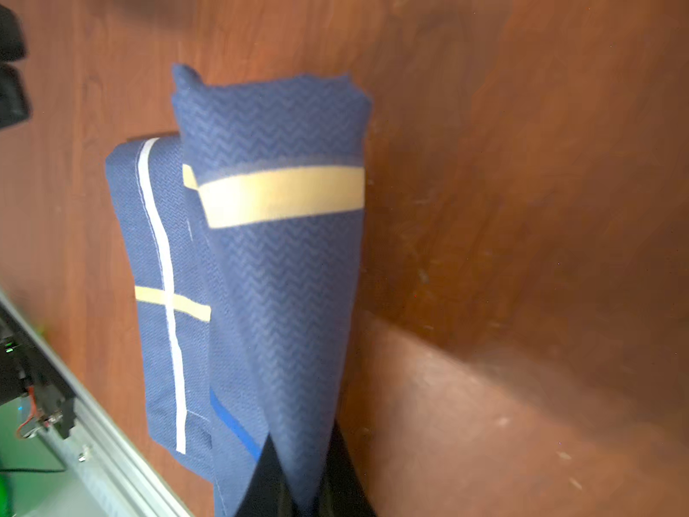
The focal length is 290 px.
Question: Which is the more distant of the spot at pixel (162,42) and the spot at pixel (10,302)?
Answer: The spot at pixel (10,302), I'd say.

Question: How far off is the spot at pixel (372,59) from whoever took this picture (centimetres)?
Answer: Close to 10.3 cm.

Question: Say whether the spot at pixel (496,415) sits closer to the lens than the spot at pixel (11,241) does.
Answer: yes

Question: Let me know the depth of the spot at pixel (169,135). Answer in centimetres.
Answer: Estimated at 14.5 cm.

Question: Find the distance between the spot at pixel (594,73) and the camera. Answer in centimetres.
Answer: The depth is 8.5 cm.

